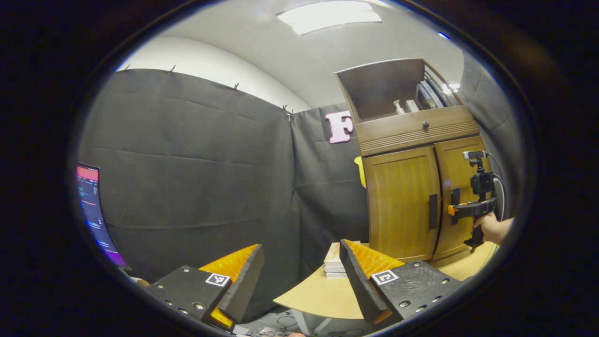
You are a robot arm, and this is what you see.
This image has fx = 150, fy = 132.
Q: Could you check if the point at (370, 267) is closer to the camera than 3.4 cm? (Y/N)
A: N
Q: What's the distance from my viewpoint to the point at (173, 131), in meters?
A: 0.389 m
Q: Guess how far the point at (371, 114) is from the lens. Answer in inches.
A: 19.9 in
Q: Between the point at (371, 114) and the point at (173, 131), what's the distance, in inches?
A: 29.9 in
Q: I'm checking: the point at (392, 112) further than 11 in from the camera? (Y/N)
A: Y
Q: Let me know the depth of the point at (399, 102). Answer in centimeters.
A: 43.0 cm
